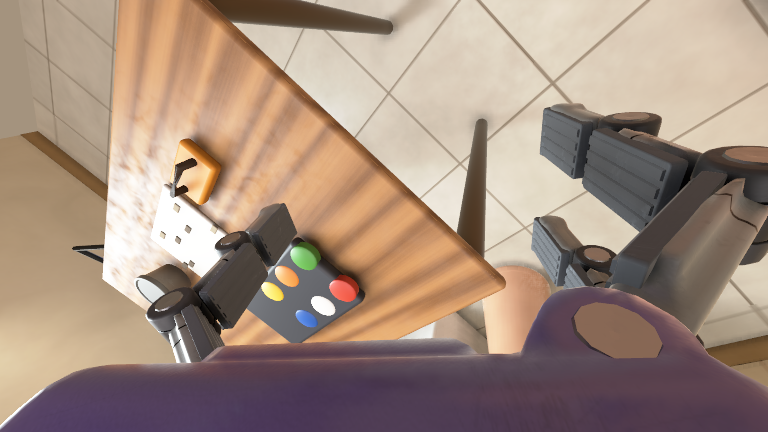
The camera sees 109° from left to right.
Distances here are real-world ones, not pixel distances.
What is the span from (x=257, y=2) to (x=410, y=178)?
905mm

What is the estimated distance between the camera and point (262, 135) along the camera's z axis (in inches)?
13.69

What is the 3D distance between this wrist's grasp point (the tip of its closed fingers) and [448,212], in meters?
1.161

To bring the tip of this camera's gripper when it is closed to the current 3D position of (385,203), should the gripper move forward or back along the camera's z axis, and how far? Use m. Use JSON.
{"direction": "forward", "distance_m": 0.196}

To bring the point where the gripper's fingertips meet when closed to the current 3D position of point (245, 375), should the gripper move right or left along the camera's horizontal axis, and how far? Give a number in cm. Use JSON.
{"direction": "left", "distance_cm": 2.7}

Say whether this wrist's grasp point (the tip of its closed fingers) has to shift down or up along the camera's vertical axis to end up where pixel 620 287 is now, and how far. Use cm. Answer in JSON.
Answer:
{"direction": "down", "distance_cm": 1.8}

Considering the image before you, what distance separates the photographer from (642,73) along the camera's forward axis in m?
0.835

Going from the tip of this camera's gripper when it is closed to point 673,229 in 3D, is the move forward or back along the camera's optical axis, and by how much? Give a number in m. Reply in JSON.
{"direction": "back", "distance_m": 0.103}

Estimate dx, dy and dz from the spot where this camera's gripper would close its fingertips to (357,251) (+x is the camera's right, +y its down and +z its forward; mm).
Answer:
(-49, 57, 252)

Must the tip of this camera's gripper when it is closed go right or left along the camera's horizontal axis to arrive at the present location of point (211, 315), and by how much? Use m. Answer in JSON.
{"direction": "left", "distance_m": 0.076}

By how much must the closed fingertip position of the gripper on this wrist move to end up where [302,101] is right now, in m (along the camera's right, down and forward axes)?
(-0.101, -0.121, 0.163)

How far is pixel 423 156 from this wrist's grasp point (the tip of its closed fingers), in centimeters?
106.8

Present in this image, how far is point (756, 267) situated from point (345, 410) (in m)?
1.666

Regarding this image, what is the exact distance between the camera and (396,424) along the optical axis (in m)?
0.026

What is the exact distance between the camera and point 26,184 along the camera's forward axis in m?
1.747

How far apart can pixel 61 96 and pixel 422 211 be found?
8.258 ft

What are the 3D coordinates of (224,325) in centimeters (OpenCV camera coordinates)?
(-6.1, 4.2, 10.6)

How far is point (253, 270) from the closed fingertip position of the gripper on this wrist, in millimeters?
78

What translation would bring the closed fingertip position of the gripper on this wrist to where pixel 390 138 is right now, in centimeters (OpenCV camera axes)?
(1.7, -32.2, 103.3)

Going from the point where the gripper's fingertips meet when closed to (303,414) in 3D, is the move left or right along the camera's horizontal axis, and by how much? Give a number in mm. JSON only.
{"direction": "left", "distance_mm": 19}
